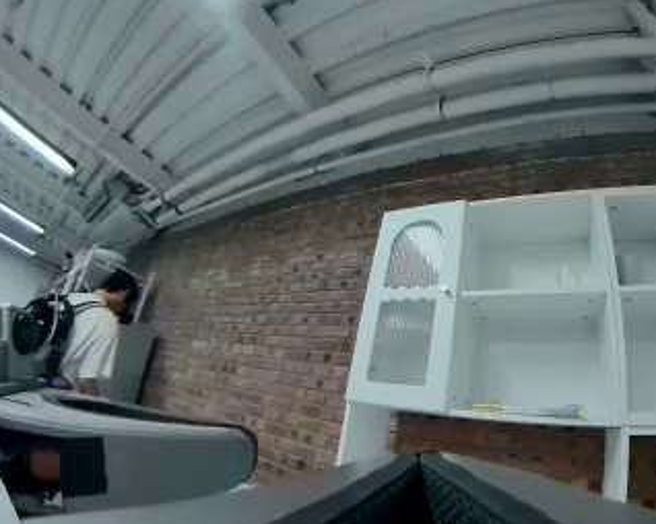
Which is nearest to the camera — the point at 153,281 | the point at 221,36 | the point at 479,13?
the point at 479,13

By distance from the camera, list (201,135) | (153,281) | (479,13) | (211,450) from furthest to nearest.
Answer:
1. (153,281)
2. (201,135)
3. (479,13)
4. (211,450)

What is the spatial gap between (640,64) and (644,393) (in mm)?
1344

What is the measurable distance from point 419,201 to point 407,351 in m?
0.914

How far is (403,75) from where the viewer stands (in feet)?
5.204

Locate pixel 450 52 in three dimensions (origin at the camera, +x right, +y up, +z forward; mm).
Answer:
(546, 1079, 1346)

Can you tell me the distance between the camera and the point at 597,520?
0.039 meters

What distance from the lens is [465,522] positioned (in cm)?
6.7

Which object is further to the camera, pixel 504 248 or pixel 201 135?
pixel 201 135

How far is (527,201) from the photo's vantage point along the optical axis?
0.793m

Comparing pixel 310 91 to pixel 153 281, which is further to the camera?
pixel 153 281

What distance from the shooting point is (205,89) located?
210.2cm

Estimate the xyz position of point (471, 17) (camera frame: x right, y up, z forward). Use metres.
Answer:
(0.588, 1.193, 1.185)

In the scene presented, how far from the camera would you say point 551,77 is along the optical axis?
101.8cm

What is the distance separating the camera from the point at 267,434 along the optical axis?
1360 millimetres

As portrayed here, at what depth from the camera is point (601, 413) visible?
21.13 inches

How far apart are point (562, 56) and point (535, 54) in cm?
10.4

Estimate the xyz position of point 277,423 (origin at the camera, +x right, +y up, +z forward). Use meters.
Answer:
(-0.260, -0.726, 1.349)

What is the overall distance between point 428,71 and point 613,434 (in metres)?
1.454

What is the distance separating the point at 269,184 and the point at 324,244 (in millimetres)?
705

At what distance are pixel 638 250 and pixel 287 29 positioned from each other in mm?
1976

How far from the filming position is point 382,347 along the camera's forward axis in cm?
84.5

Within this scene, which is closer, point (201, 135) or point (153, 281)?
point (201, 135)
